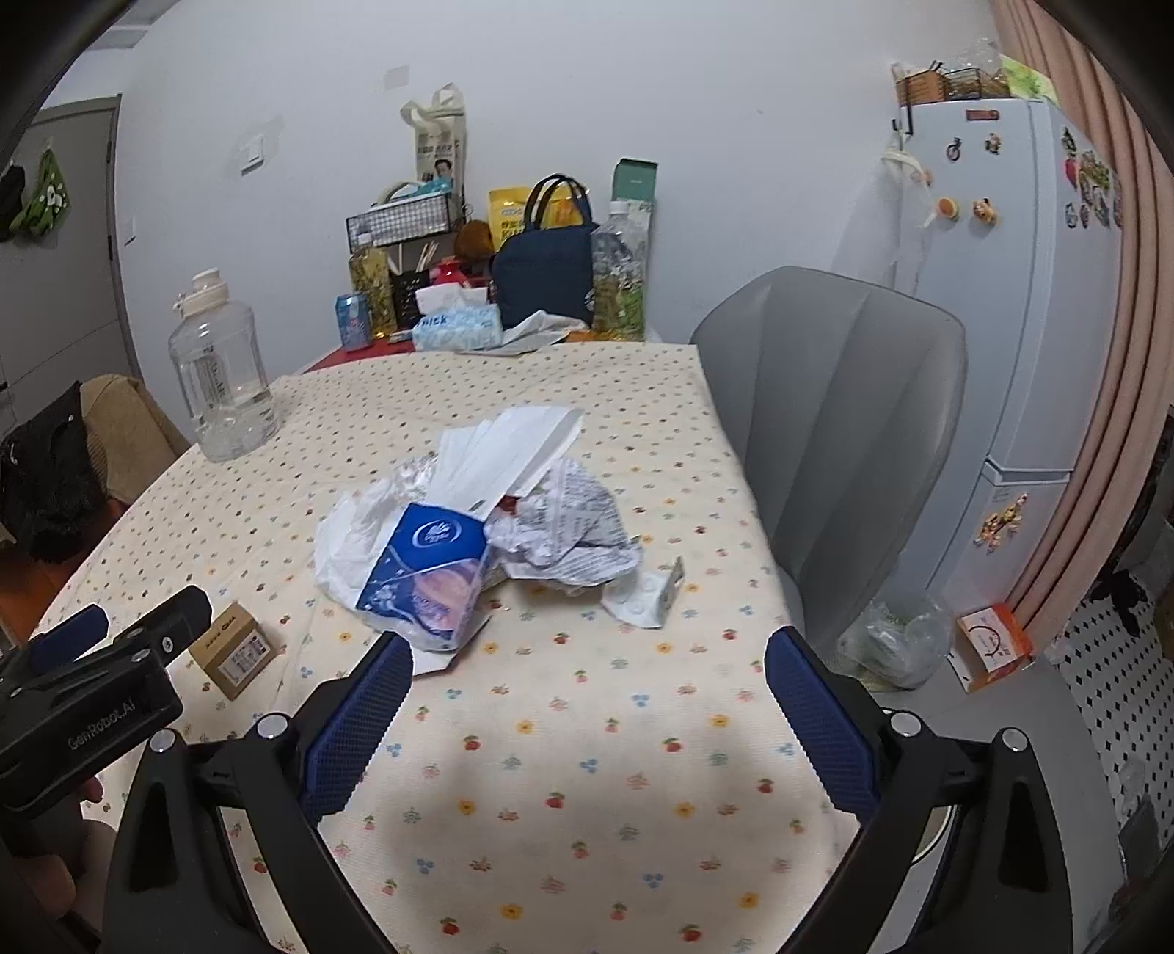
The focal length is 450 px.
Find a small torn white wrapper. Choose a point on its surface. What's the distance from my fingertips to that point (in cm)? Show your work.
Where the fingertips would meet: pixel (590, 627), depth ≈ 12.9 cm
Small torn white wrapper: pixel (650, 595), depth ≈ 25.3 cm
Ahead = object depth - fingertip depth = 25.3 - 12.9 = 12.4 cm
Right of the fingertips ≈ 3.5 cm
Down from the fingertips ≈ 1.6 cm
Distance = √(ahead² + right² + down²) = √(12.4² + 3.5² + 1.6²) = 13.0 cm
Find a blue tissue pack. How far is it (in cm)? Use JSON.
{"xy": [430, 577], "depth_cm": 20.6}
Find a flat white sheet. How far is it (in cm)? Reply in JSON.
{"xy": [514, 448], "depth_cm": 26.2}
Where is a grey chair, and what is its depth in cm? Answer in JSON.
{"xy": [837, 412], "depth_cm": 57.1}
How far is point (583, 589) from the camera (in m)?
0.257
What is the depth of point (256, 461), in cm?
40.7
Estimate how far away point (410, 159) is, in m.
0.783
